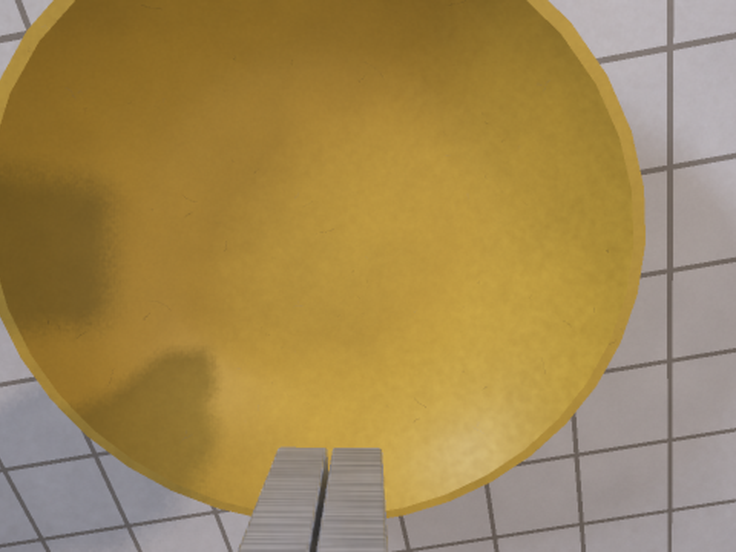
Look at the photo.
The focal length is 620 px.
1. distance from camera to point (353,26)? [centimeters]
Somewhere near 15.3 cm.
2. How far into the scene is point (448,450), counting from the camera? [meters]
Roughly 0.189 m.
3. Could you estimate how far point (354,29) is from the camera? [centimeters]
I'd estimate 15.4 cm.
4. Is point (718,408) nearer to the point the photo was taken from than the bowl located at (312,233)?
No.
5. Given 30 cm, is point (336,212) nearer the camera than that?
Yes.
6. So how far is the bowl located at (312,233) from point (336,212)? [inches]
My estimate is 0.4 in.
